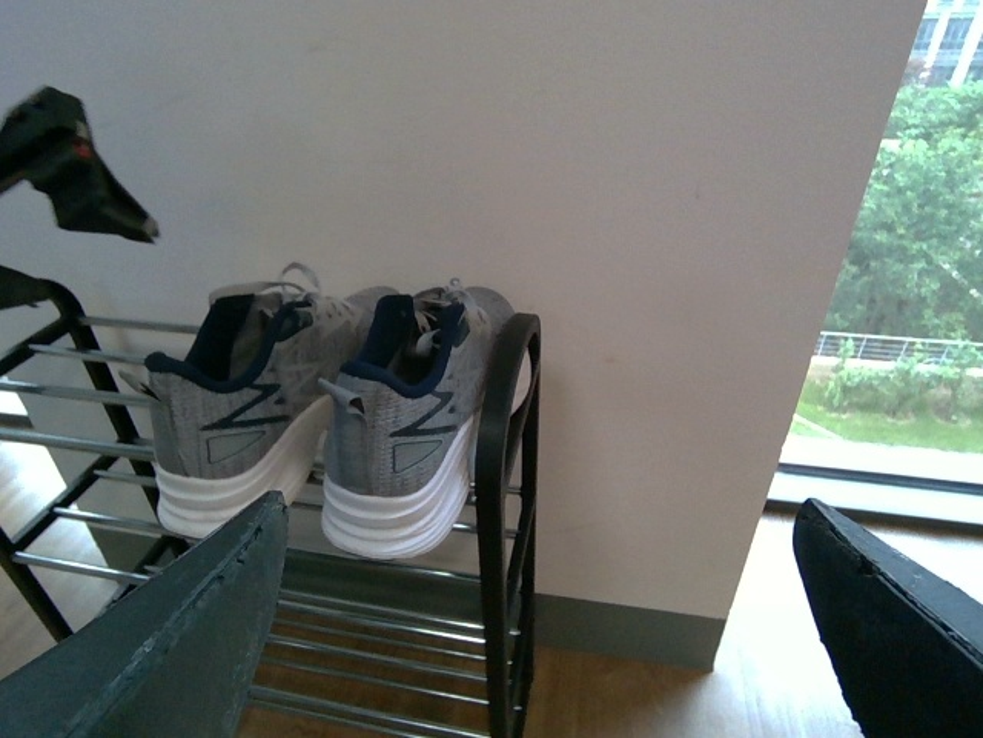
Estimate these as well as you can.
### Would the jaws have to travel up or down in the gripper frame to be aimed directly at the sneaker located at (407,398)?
Shift down.

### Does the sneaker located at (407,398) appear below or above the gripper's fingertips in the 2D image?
The sneaker located at (407,398) appears above the gripper's fingertips in the 2D image.

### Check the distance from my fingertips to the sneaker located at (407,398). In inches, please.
My estimate: 9.4 inches.

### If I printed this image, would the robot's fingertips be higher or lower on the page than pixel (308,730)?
In the image, the robot's fingertips appear higher than pixel (308,730).

